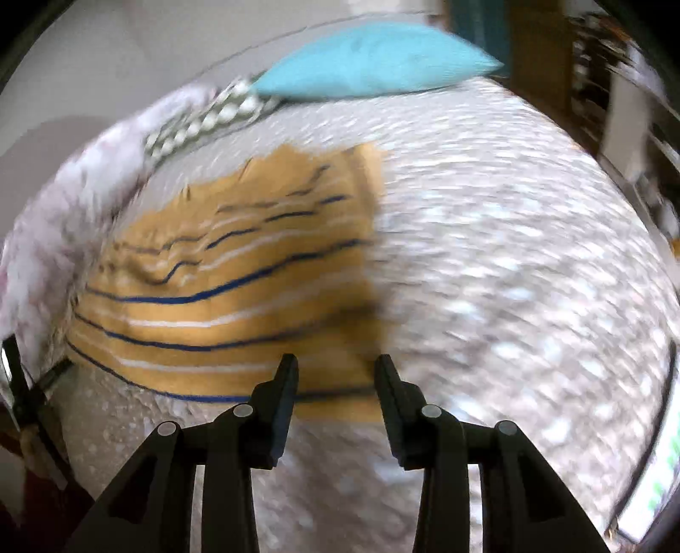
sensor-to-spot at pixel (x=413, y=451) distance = 0.062 m
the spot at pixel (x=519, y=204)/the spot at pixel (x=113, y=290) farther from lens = the spot at pixel (x=113, y=290)
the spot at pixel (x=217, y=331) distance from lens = 0.165 m
